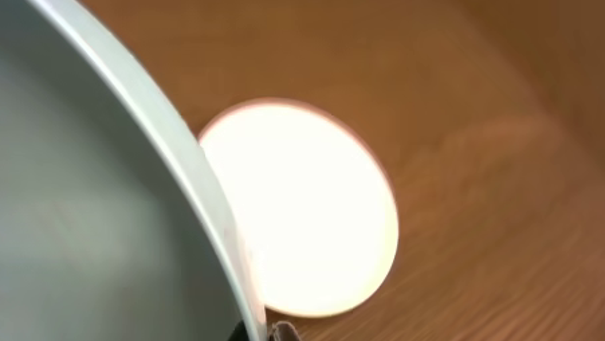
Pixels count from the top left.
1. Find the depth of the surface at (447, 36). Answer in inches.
24.8 in.
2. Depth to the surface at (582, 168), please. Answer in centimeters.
58.7 cm.
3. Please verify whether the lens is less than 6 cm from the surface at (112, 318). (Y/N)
N.
